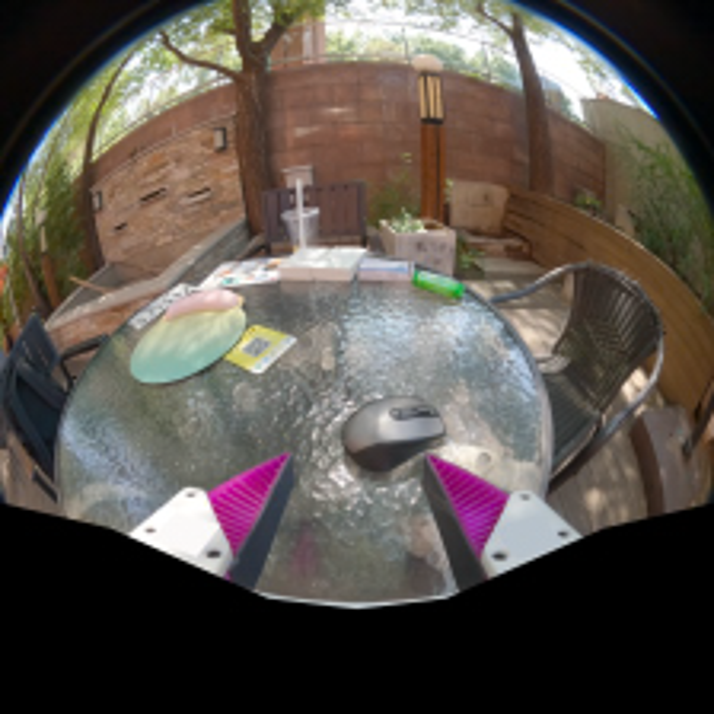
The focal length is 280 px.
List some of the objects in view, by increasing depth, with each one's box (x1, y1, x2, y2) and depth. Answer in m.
- gray computer mouse: [341, 395, 446, 472], 0.215 m
- yellow card: [226, 325, 296, 373], 0.365 m
- pastel mouse pad: [131, 306, 245, 382], 0.370 m
- pastel mouse pad: [163, 290, 242, 322], 0.447 m
- green bottle: [411, 271, 465, 300], 0.455 m
- white box: [277, 249, 367, 280], 0.528 m
- wooden bench: [261, 182, 367, 252], 1.132 m
- planter box: [379, 220, 456, 277], 1.663 m

